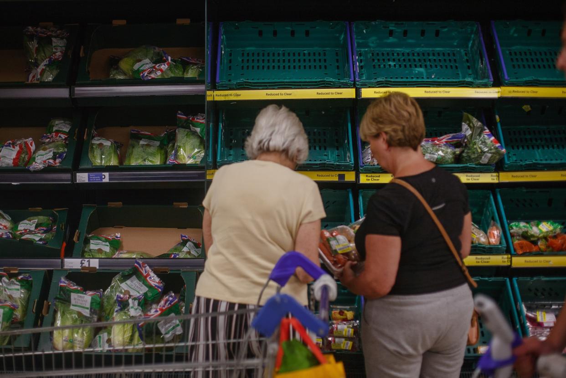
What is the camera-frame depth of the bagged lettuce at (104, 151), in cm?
287.9
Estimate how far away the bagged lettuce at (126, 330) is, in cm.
259.8
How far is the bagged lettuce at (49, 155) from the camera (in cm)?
283.0
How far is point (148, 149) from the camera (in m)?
2.984
